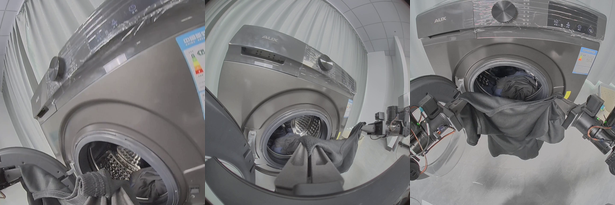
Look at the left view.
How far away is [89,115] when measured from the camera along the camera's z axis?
0.248 meters

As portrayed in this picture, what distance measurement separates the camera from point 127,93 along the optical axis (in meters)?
0.175

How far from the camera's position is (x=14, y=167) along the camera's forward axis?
0.280 metres

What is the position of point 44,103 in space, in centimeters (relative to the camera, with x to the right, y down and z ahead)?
(-18.1, -0.2, 33.2)

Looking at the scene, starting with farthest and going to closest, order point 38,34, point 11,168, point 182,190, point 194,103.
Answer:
point 38,34 > point 11,168 > point 182,190 > point 194,103

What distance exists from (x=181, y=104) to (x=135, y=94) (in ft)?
0.222

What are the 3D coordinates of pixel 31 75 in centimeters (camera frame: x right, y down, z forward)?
(-96.3, -40.4, 138.8)

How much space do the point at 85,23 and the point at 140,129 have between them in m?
0.224

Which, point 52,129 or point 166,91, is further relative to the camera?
point 52,129

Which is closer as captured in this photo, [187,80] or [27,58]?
[187,80]

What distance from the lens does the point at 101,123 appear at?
235 millimetres

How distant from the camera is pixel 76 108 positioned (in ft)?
0.847

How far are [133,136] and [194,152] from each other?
0.353 feet

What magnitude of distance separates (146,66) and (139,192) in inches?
14.41

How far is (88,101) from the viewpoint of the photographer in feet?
0.752

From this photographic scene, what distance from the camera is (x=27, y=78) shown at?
4.619 ft

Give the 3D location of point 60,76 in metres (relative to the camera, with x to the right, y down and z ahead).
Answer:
(-0.096, -0.060, 0.249)

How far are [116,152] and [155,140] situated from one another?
1.591ft

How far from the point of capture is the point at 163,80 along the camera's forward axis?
0.139 m

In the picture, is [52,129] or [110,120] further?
[52,129]

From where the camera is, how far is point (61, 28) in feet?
3.091

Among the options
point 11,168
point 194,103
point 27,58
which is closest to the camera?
point 194,103

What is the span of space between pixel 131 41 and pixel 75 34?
0.432 ft
